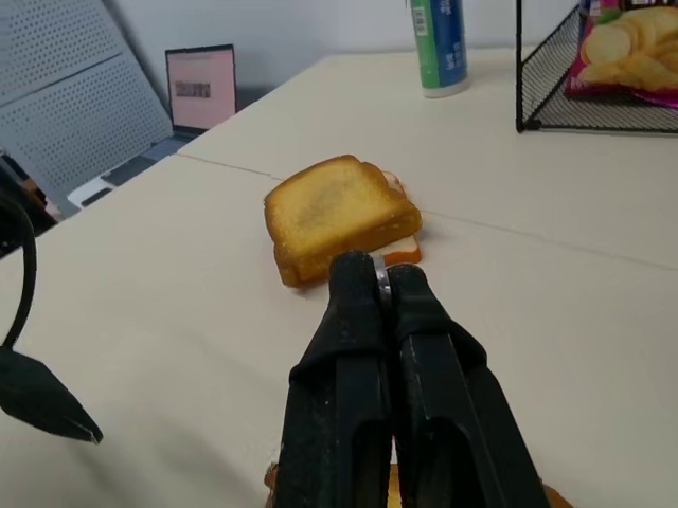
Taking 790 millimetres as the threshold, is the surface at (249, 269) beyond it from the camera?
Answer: No.
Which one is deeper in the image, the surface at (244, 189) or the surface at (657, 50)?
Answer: The surface at (244, 189).
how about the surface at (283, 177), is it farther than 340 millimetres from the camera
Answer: Yes.
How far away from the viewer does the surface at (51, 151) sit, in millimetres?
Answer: 1234 millimetres.
